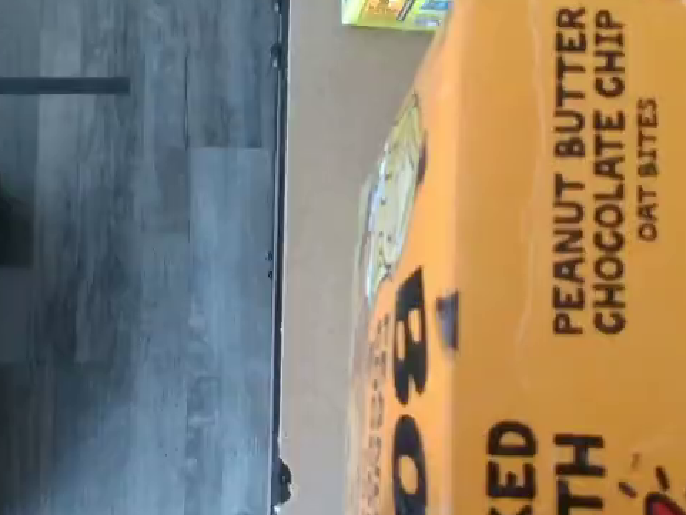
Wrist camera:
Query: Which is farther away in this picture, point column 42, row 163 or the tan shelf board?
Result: point column 42, row 163
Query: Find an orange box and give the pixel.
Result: column 552, row 314
